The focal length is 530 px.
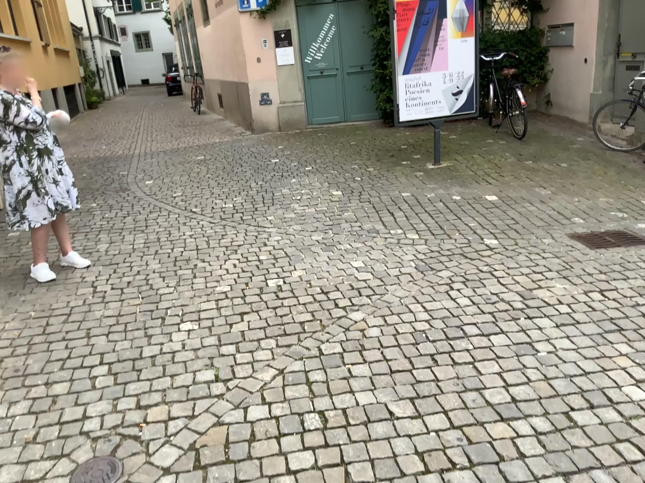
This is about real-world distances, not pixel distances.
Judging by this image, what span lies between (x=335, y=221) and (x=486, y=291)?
1848mm

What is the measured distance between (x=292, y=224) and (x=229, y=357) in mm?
2256

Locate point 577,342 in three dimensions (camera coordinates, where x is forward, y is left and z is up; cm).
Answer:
(275, -134, -52)

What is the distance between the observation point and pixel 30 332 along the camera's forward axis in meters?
3.13

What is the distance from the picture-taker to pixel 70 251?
4.09 metres

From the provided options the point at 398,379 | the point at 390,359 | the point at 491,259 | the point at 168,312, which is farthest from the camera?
the point at 491,259

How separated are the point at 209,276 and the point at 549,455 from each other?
248 cm

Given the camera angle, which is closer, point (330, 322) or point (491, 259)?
point (330, 322)

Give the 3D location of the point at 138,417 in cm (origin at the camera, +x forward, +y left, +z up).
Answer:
(233, 78, -77)

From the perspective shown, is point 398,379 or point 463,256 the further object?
point 463,256

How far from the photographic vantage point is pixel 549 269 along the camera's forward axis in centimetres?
365

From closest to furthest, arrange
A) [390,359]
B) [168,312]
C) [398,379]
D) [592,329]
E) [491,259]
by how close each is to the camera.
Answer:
[398,379]
[390,359]
[592,329]
[168,312]
[491,259]

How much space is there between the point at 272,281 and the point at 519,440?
198 centimetres

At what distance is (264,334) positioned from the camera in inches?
118

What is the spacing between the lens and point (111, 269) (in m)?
4.02

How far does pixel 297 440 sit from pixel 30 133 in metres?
2.79

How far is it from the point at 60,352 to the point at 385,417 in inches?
70.7

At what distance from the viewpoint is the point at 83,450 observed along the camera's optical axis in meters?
2.16

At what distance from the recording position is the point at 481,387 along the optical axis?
2430 mm

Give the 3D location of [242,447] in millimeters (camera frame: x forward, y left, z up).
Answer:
(2123, 299, -821)

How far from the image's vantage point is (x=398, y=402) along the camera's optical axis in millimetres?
2355

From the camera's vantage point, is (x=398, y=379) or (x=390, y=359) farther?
(x=390, y=359)

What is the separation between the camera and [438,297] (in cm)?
332
